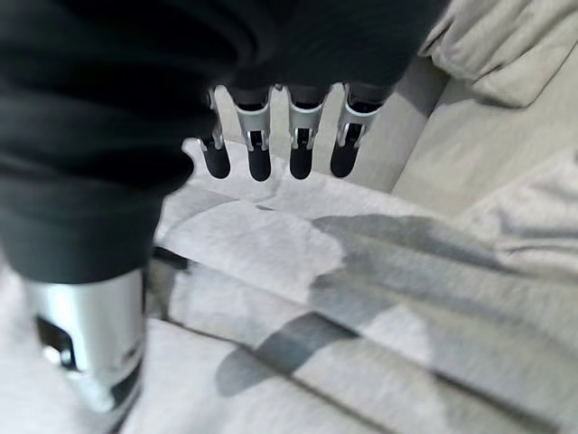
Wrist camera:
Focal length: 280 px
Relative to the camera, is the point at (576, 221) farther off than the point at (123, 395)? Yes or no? yes
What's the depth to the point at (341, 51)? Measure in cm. Depth: 6.8 cm.
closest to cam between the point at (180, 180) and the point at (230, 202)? Should be the point at (180, 180).
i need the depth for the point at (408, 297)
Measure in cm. Maybe 16.2 cm.
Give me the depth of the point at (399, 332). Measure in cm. About 14.2 cm.
